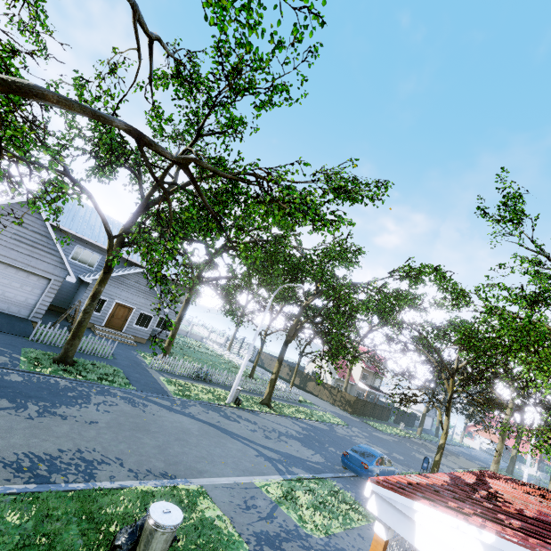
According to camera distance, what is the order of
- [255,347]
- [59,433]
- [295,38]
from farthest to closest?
[255,347] > [295,38] > [59,433]

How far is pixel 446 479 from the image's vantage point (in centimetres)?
483

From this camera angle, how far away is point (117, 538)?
5.28 metres

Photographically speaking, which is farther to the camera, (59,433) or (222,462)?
(222,462)

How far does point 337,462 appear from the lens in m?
15.8

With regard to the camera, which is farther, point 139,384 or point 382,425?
point 382,425

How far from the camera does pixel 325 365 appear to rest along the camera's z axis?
1794 inches

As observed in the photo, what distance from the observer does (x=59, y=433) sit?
27.0 ft

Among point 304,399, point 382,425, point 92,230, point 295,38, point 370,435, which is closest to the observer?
point 295,38

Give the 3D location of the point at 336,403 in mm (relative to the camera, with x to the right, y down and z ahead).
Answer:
(8258, 17270, 38075)

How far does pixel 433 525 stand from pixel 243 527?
21.2 feet

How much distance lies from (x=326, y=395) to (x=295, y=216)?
36928 mm

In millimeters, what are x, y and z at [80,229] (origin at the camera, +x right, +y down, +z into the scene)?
(-16098, -3787, 23597)

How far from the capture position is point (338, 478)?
13.6 m

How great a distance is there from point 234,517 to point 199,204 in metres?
12.7

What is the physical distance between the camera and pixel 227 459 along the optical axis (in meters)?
10.9

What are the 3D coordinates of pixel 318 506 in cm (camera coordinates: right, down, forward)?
(152, 823, 1007)

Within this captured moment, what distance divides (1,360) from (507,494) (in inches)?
636

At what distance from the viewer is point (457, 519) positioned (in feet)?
9.28

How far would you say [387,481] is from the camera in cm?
355

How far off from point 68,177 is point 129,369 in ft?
35.3

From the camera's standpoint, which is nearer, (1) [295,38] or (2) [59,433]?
(2) [59,433]

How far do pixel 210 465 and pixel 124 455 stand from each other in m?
2.97
